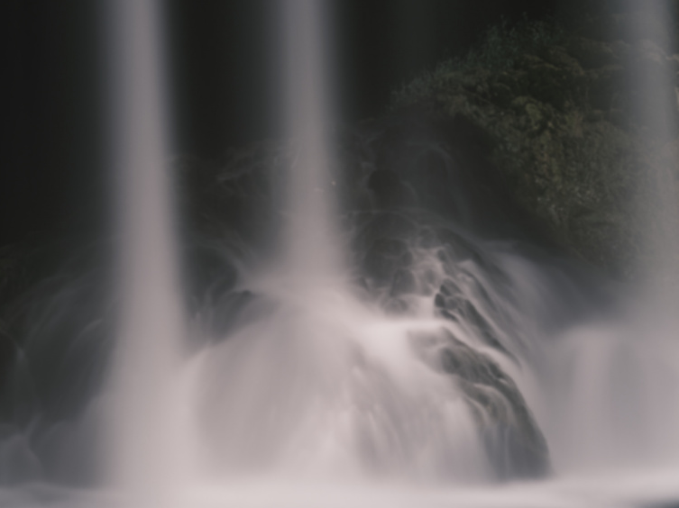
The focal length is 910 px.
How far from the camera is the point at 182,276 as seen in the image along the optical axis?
25.1 ft

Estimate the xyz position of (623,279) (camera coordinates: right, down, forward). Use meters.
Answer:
(2.58, 0.23, 8.33)

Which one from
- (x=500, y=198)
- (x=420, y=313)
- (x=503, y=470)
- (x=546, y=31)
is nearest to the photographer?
(x=503, y=470)

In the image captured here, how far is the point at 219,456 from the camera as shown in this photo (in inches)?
238

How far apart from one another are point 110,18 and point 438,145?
370cm

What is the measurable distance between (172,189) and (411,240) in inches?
104

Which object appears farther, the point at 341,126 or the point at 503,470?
the point at 341,126

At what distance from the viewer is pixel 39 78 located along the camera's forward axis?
32.6 feet

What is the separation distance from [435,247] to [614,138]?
7.80 feet

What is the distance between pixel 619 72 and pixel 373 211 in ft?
9.26

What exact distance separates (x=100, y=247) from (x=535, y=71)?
4.58 metres

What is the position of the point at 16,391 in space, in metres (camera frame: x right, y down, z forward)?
(-2.45, 1.04, 6.83)

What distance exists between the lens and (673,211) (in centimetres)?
863

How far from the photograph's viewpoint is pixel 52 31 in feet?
32.9

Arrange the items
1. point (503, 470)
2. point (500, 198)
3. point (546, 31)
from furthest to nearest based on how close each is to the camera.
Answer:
point (546, 31) > point (500, 198) > point (503, 470)

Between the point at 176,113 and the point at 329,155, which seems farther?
the point at 176,113

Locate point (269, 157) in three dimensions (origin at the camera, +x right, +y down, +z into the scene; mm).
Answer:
(-730, -1005, 9369)

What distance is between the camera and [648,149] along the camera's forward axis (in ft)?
28.7

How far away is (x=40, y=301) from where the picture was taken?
296 inches

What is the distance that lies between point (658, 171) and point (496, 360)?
3.18 meters

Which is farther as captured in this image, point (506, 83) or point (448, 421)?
point (506, 83)

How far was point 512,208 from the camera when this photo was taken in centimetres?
864

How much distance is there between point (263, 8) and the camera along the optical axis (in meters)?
11.1
